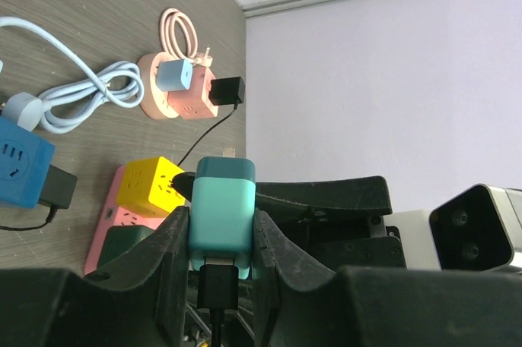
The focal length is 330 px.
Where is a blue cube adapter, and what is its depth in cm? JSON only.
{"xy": [221, 217], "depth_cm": 12.4}
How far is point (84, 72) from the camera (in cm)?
35.9
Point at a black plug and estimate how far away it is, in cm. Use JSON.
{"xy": [226, 92], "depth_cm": 48.9}
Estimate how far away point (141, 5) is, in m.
0.490
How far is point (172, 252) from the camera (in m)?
0.091
